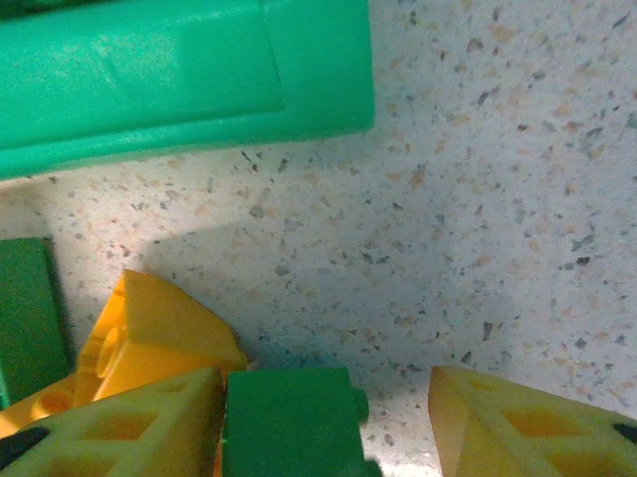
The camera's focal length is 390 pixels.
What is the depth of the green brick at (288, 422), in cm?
8.2
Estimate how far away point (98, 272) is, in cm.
11.8
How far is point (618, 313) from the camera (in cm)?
9.2
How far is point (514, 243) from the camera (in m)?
0.095
